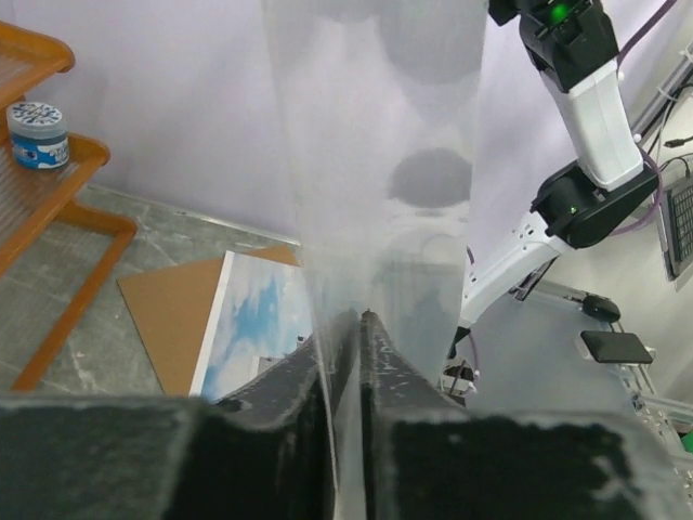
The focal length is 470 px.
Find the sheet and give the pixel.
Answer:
(392, 163)

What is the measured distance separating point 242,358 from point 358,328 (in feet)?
2.04

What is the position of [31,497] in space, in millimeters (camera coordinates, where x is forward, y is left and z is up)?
(31, 21, -16)

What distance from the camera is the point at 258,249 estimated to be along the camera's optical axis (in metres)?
0.90

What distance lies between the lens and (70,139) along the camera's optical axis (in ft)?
2.30

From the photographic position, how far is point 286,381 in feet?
0.29

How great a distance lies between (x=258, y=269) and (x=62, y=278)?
0.988 feet

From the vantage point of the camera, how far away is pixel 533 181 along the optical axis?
0.88 meters

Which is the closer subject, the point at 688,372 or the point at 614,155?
the point at 614,155

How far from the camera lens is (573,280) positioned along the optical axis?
1.18 meters

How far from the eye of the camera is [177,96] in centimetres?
81.9

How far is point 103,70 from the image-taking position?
80.0cm

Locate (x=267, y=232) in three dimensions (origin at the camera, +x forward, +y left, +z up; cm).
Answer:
(96.3, 15.8, 5.6)

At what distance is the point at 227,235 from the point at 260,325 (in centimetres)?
22.4

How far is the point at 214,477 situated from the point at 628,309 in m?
1.44

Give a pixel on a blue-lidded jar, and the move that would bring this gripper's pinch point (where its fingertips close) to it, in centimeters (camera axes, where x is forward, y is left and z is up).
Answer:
[37, 132], offset (48.1, 40.6, 18.5)

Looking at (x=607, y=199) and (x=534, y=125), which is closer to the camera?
(x=607, y=199)

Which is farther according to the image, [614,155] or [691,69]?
[691,69]

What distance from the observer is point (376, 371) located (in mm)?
93
